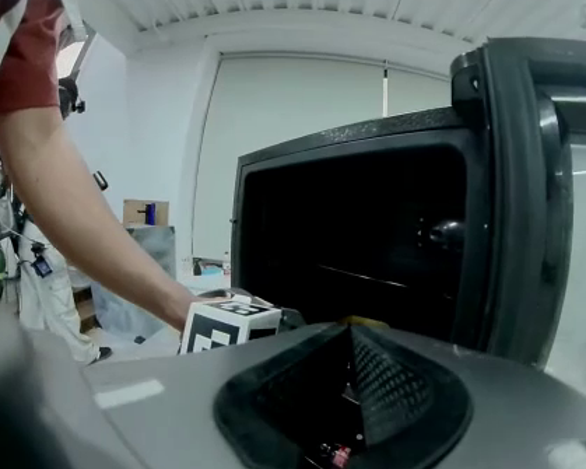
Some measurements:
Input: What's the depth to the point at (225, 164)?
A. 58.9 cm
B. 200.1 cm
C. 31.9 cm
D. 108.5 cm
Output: B
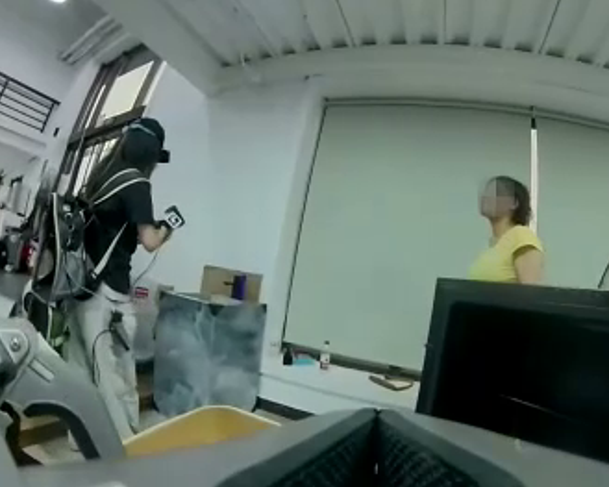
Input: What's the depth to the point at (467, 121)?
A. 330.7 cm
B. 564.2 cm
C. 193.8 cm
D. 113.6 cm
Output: C
